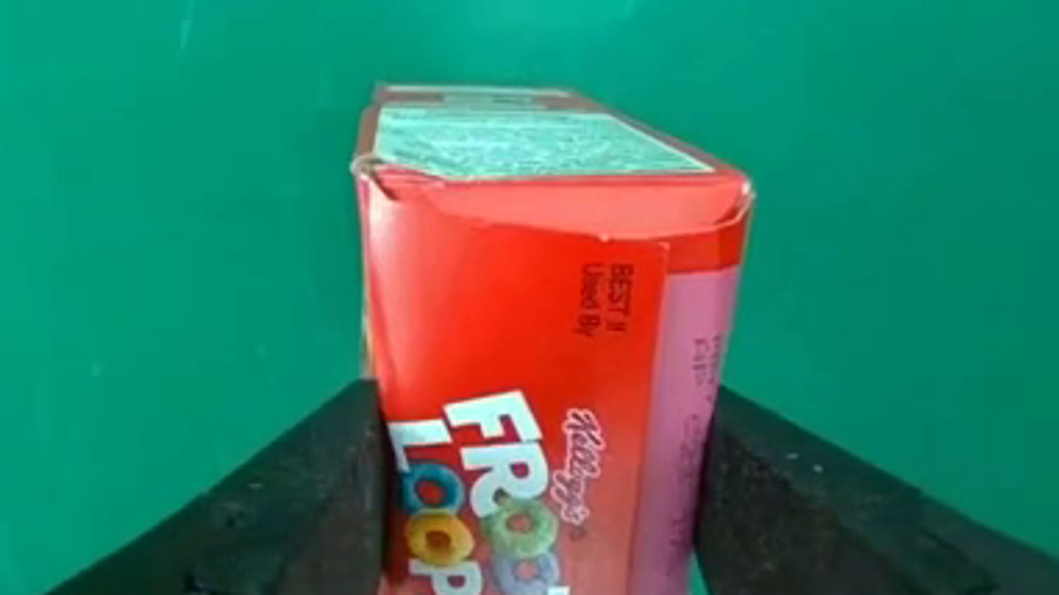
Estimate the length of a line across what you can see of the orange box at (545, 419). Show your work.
Real span ≈ 3.4 cm
Opposite edges: (387, 419), (710, 419)
Span in pixels = 710 - 387 = 323 px
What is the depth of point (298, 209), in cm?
21.7
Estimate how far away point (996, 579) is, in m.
0.061
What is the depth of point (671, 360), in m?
0.090
